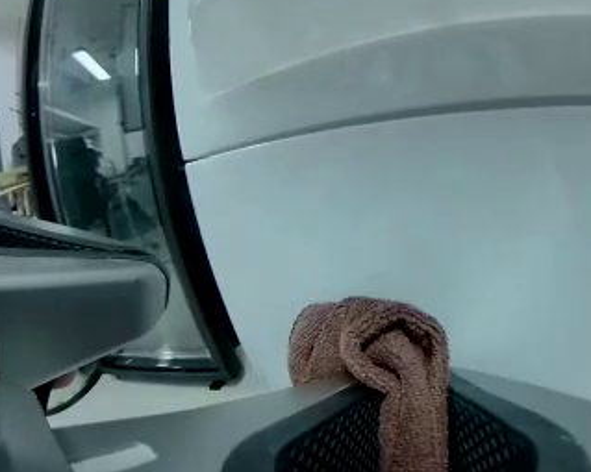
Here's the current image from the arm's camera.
The z-distance from the camera to the cloth seen at x=377, y=354 is 82 mm.
The z-distance from the camera to the point at x=195, y=186 is 151 mm.
From where the picture was taken, the point at x=332, y=102 is about 86 mm away.
